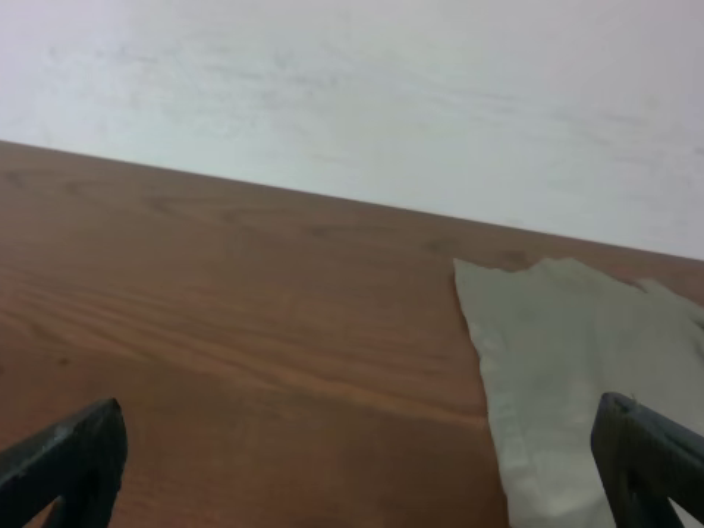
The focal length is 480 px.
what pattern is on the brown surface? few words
streaky wood grain

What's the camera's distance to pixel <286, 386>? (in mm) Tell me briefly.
334 mm or so.

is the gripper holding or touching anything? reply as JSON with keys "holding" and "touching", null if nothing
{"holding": null, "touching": null}

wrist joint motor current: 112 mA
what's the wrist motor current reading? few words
112 mA

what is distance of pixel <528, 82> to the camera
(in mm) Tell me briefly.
519 mm, roughly.

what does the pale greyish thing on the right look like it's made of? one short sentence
It looks like it's made of thin fabric.

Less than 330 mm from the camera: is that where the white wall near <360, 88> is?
No

